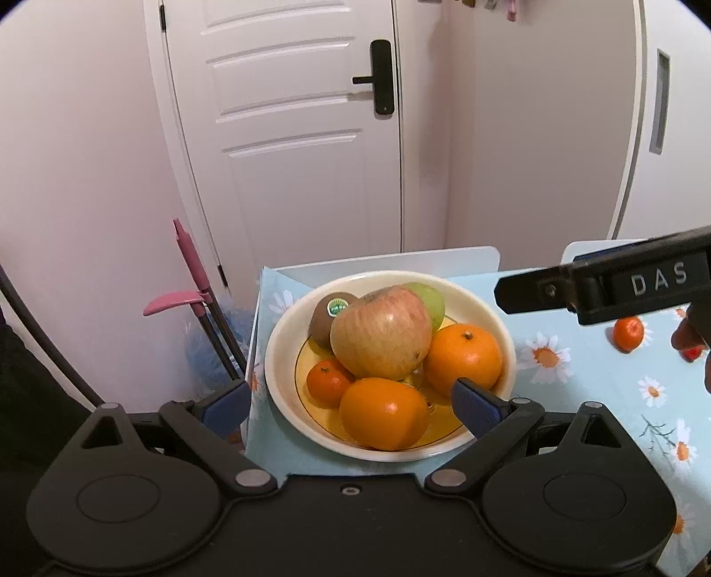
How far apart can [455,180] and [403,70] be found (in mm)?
452

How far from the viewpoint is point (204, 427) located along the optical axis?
8.0 centimetres

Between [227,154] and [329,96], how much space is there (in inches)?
16.20

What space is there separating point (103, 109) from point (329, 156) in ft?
2.546

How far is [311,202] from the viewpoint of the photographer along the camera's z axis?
1.197m

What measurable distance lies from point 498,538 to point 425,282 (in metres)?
0.296

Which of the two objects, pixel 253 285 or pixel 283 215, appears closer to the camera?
pixel 283 215

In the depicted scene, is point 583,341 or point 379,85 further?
point 379,85

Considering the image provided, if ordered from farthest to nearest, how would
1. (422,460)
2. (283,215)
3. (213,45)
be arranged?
1. (283,215)
2. (213,45)
3. (422,460)

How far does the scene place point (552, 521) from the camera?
1.65 inches

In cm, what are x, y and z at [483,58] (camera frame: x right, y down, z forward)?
(37.2, -70.4, 68.5)

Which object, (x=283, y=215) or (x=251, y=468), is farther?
(x=283, y=215)

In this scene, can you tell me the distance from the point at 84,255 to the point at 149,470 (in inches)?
29.81

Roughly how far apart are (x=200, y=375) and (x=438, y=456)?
2.717ft

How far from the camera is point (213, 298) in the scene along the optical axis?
1.601ft

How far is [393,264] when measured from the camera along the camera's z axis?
1.175 feet

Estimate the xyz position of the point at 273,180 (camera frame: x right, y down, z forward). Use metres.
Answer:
(-0.287, -0.462, 1.124)

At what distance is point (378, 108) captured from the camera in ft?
3.211

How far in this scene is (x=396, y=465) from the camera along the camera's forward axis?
217mm

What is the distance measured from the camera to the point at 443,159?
112.9cm

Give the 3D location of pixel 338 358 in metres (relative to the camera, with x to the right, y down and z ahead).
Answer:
(-0.009, 0.036, 0.231)

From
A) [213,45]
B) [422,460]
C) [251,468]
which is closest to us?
[251,468]

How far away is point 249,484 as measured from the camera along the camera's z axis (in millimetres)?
58
